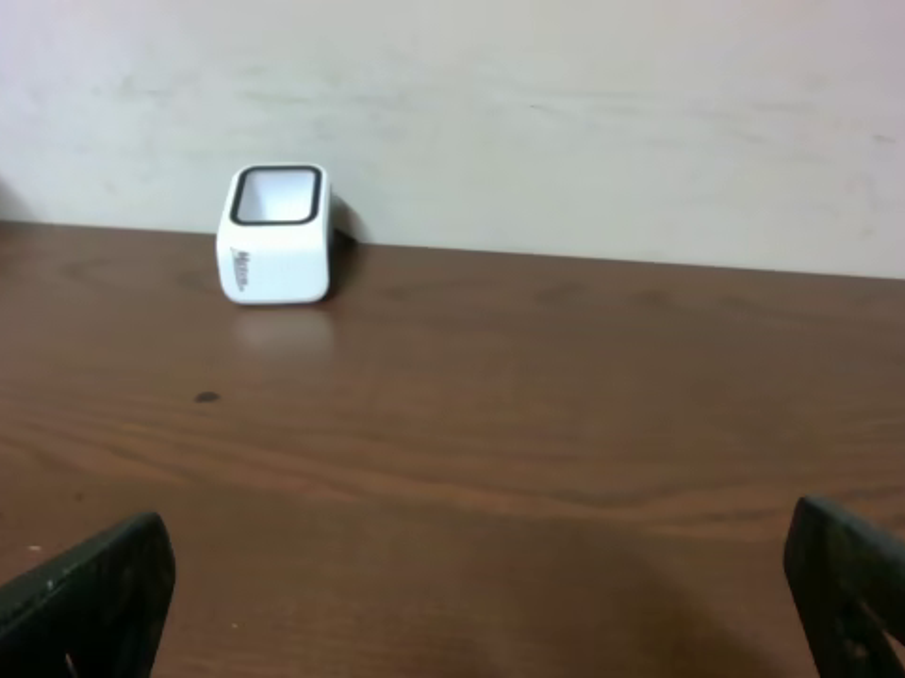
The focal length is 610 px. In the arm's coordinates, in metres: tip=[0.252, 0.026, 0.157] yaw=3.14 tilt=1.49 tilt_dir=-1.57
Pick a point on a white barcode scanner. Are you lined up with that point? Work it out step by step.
White barcode scanner: pixel (274, 228)
Where the gripper would land if lowered straight down: below the image
Offset right in the image ≈ -0.155 m
Offset up in the image ≈ 0.394 m
Image right, in the arm's axes = (cos(yaw), sin(yaw)) = (cos(3.14), sin(3.14)) = (-1.000, 0.002)
Image up, in the arm's axes = (-sin(yaw), cos(yaw)) = (-0.002, -1.000)
Move = offset right × image right + offset up × image up = -0.155 × (-1.000, 0.002) + 0.394 × (-0.002, -1.000) = (0.154, -0.394) m
New position = tip + move = (0.252, 0.026) + (0.154, -0.394) = (0.406, -0.368) m
Distance to move = √(0.154² + (-0.394)²) = 0.423 m
Lined up (within 0.02 m)? 0.423 ≥ 0.02, so no
